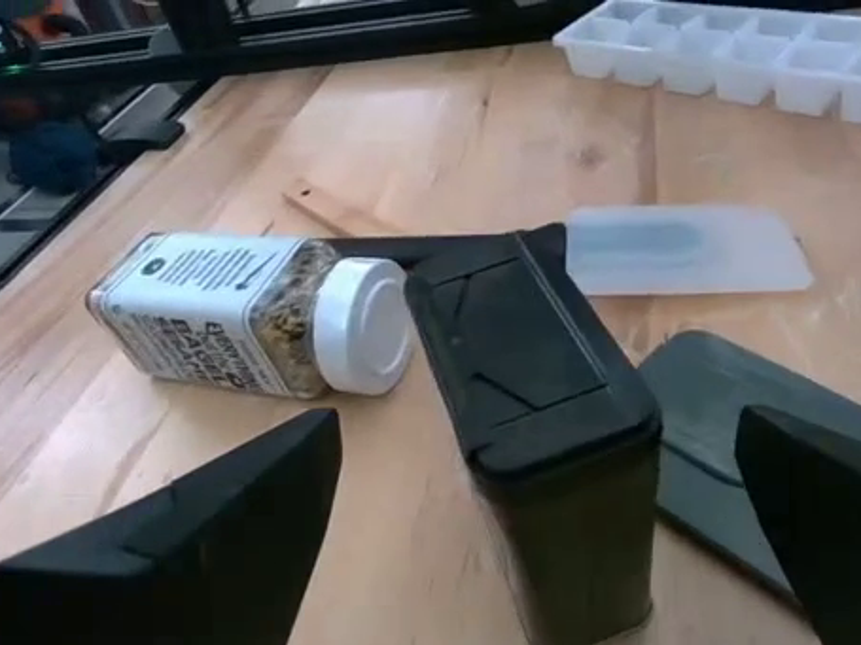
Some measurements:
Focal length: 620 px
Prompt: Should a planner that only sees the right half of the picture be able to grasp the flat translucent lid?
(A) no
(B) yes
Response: B

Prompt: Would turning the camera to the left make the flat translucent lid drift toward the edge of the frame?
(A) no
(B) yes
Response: B

